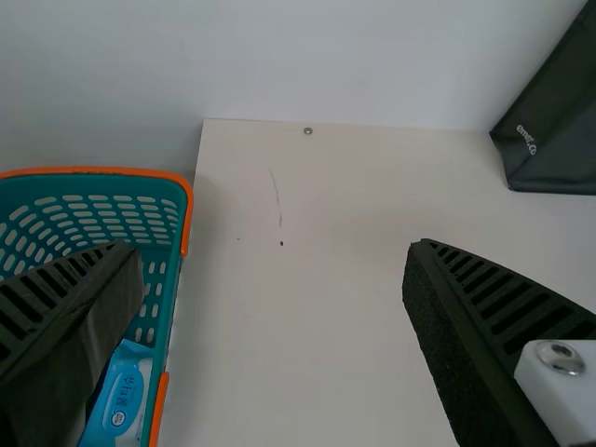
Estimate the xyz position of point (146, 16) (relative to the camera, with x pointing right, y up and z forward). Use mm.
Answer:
(-189, 252, 450)

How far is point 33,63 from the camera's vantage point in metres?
0.502

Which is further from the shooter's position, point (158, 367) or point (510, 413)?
point (158, 367)

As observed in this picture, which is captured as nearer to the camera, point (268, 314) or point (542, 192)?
point (268, 314)

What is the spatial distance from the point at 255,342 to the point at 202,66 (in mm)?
380

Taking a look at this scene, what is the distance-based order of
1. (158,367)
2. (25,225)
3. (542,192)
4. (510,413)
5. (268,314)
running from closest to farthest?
1. (510,413)
2. (158,367)
3. (268,314)
4. (25,225)
5. (542,192)

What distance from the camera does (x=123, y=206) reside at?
20.81 inches

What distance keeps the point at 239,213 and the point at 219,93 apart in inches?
7.59

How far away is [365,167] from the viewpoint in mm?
571

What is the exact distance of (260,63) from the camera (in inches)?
20.13

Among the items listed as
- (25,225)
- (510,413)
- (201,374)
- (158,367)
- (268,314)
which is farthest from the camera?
(25,225)

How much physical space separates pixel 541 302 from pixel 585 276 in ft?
1.810

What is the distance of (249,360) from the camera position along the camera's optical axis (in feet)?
1.365

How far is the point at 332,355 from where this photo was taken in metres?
0.426

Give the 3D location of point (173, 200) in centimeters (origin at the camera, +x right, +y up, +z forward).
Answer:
(-17.1, 2.3, 49.8)

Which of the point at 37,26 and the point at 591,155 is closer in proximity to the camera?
the point at 37,26

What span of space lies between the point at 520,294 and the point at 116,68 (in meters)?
0.575

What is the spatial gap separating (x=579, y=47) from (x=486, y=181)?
0.206 meters

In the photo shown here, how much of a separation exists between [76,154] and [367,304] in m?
0.575

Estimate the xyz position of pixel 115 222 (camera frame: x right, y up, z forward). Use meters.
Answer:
(-0.281, -0.007, 0.559)

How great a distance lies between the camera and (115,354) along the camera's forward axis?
0.491 metres

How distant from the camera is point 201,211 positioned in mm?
508

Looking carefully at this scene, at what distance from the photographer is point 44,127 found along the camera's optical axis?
599mm
